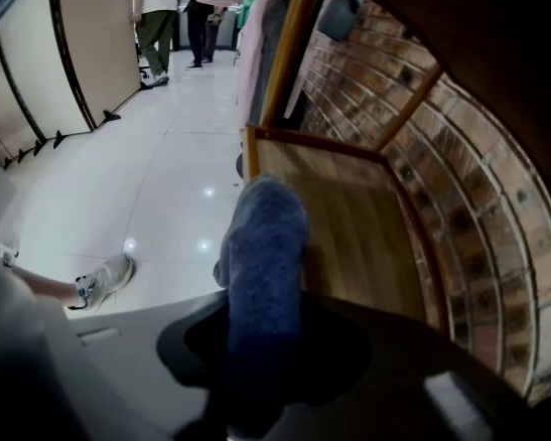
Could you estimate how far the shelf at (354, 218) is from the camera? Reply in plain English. Its depth is about 18.1 cm.
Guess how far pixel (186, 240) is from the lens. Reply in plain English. The depth is 52.3 cm.
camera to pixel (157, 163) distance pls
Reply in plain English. Looks like 63.8 cm.
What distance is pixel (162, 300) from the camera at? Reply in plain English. Depth: 40.6 cm.
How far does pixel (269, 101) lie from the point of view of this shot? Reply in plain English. It's 16.3 cm away.
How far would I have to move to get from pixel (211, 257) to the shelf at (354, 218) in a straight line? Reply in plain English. Approximately 49.8 cm.
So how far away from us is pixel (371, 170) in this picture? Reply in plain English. About 24.4 cm.
